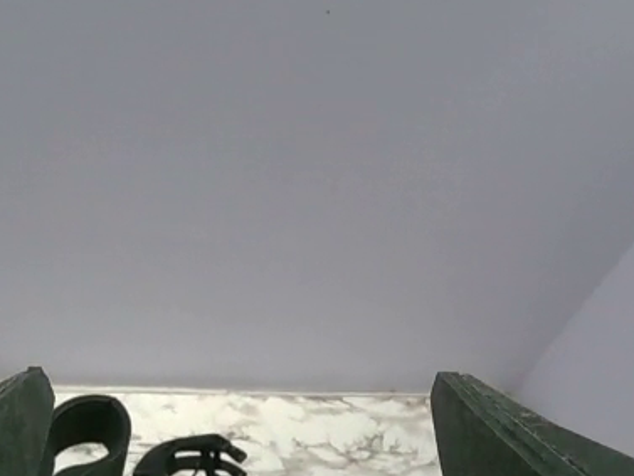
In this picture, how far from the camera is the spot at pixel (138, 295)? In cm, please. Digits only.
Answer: 74
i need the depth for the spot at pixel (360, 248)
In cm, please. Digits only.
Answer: 83
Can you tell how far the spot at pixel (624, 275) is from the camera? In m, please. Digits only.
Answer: 1.04
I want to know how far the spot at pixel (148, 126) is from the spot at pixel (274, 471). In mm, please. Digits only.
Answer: 437
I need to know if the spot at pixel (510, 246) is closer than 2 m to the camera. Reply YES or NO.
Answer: YES
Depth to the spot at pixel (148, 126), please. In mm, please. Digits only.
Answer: 630
